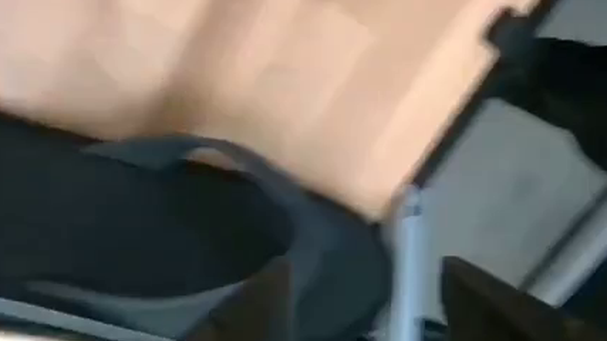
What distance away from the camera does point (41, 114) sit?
227mm

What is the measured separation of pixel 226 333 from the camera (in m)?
0.067

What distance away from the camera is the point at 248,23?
0.802 feet

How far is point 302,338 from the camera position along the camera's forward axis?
0.754ft

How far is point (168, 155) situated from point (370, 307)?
0.474 ft

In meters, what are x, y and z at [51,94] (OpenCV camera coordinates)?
(-0.119, -0.036, 0.225)

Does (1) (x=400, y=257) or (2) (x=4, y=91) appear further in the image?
(1) (x=400, y=257)

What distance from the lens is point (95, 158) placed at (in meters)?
0.228

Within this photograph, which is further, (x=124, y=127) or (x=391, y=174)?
(x=391, y=174)

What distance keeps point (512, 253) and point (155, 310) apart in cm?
164.3

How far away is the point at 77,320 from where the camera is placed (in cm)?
18.0

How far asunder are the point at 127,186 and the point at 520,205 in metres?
1.503

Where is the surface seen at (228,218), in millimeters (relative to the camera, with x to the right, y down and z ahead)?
(-39, 25, 241)

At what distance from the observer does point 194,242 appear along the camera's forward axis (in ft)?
0.719

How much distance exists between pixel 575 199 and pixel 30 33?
68.56 inches

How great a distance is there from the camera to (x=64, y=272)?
7.25 inches

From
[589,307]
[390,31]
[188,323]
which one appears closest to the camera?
[188,323]
